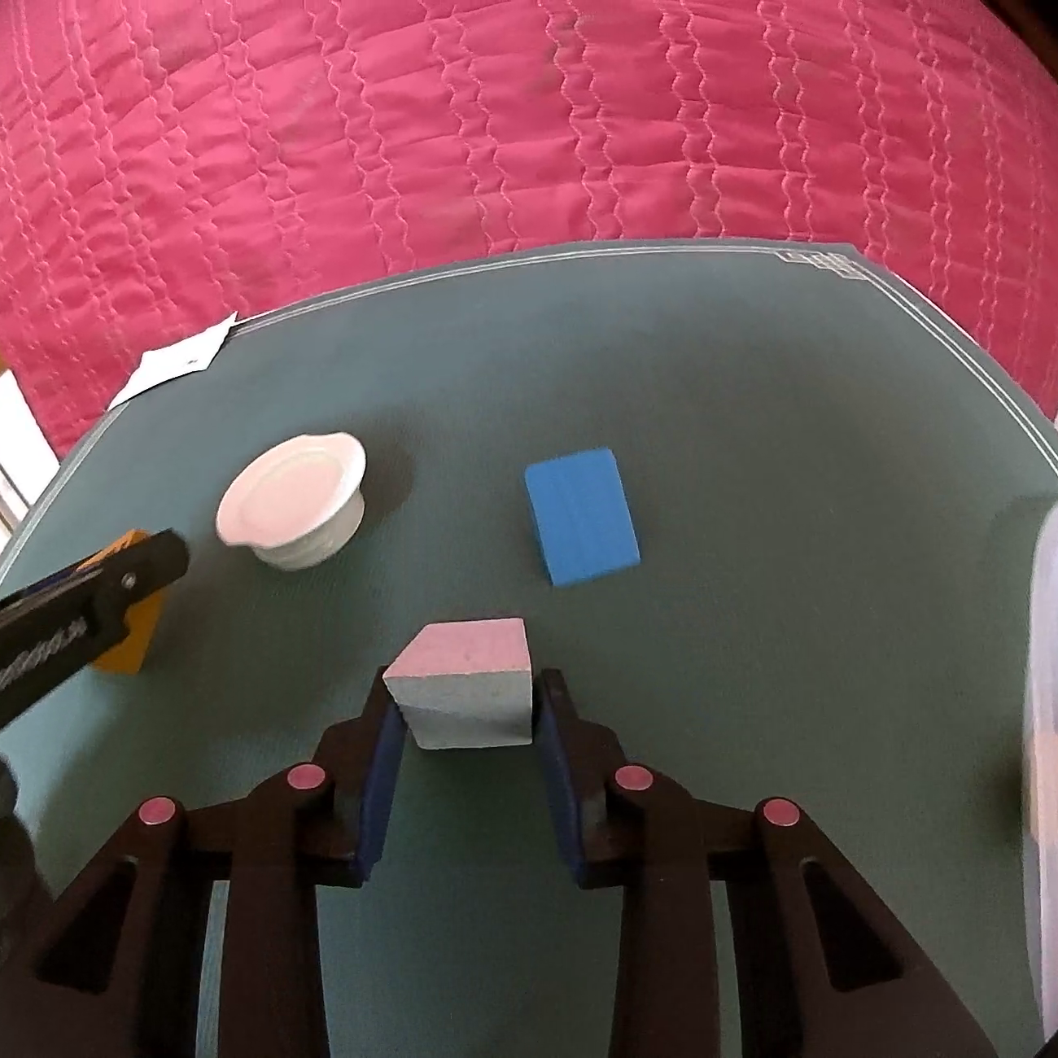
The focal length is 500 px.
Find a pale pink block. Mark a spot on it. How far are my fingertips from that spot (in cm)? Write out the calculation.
Where the fingertips would meet: pixel (470, 689), depth ≈ 12.9 cm
Pale pink block: pixel (465, 684), depth ≈ 10.7 cm
Ahead = object depth - fingertip depth = 10.7 - 12.9 = -2.2 cm
Right of the fingertips ≈ -0.1 cm
Down from the fingertips ≈ -0.8 cm
Straight-line distance = √(ahead² + right² + down²) = √((-2.2)² + (-0.1)² + (-0.8)²) = 2.3 cm
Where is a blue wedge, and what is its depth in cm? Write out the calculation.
Pixel: (583, 518)
Edge pixels: (565, 456), (597, 576)
Size in pixels = √((597 - 565)² + (576 - 456)²) = 124 px
Actual size ≈ 3.9 cm
Depth = focal length × actual size / size in pixels = 500 × 3.9 / 124 = 15.7 cm
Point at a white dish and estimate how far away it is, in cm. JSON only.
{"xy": [295, 501], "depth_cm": 18.0}
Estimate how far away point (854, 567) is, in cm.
13.1
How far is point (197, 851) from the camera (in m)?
0.061
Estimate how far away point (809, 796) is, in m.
0.094
